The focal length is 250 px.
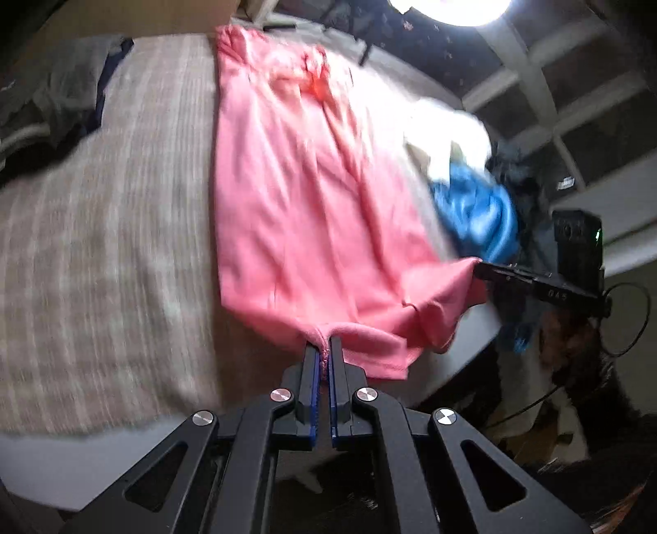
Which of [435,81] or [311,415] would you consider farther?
[435,81]

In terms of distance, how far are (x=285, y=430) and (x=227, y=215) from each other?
171 mm

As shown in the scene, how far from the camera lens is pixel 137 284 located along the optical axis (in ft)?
0.52

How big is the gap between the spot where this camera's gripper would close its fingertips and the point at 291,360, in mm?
84

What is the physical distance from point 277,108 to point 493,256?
1.222 ft

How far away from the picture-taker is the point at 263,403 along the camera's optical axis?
7.3 centimetres

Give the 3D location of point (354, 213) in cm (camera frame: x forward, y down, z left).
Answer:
(26.6, -6.8, -3.2)

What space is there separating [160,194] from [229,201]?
0.07 meters

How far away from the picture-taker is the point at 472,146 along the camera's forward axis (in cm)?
41.7

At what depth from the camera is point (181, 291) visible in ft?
0.57

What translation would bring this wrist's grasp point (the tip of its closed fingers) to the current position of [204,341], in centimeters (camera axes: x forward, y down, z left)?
(4.2, 1.5, 9.1)

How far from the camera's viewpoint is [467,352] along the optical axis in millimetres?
315

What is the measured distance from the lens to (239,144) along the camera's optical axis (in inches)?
8.20

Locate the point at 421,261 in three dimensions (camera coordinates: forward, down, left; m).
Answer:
(0.285, -0.019, -0.115)

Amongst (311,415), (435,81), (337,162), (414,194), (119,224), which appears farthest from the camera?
(435,81)

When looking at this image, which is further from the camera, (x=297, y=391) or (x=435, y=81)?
(x=435, y=81)

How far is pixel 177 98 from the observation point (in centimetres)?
20.6

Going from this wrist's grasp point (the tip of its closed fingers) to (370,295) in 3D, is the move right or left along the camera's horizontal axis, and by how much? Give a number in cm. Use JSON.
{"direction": "right", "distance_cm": 4.3}

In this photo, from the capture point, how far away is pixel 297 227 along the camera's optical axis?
22.3cm

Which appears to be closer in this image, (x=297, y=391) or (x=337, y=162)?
(x=297, y=391)

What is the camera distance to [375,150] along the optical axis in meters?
0.32

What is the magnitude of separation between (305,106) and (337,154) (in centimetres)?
8.8

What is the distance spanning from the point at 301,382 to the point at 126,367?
0.15 metres

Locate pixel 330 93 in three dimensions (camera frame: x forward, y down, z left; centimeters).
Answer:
(29.2, -26.3, -0.7)

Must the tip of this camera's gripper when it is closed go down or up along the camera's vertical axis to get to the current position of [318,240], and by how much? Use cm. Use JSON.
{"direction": "up", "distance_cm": 6.9}

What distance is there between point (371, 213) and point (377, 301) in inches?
3.89

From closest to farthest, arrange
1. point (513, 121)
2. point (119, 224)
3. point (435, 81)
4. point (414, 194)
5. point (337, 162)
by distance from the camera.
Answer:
point (119, 224)
point (337, 162)
point (414, 194)
point (435, 81)
point (513, 121)
